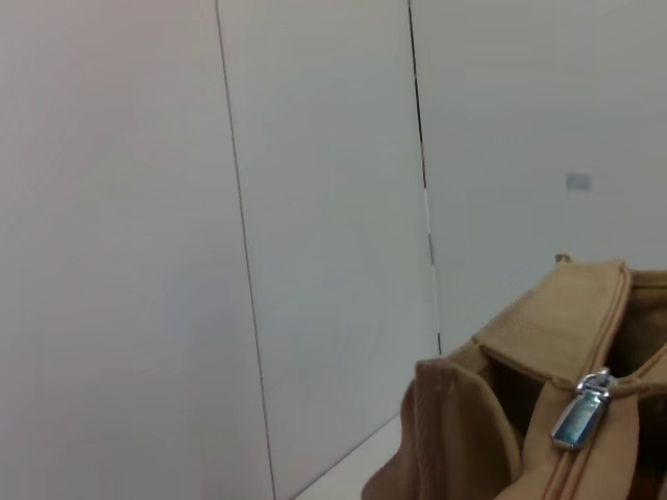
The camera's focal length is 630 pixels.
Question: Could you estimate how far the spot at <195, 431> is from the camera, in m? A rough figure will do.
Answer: 0.51 meters or so.

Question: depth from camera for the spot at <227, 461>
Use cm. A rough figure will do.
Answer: It's roughly 54 centimeters from the lens.

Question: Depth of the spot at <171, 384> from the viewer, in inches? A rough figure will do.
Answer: The camera is 19 inches from the spot at <171, 384>.

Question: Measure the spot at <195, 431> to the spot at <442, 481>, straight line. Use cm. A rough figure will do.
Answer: Around 34 centimeters.

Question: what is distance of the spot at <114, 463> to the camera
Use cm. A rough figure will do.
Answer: I'd estimate 44 centimeters.

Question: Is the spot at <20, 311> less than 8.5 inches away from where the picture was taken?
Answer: no

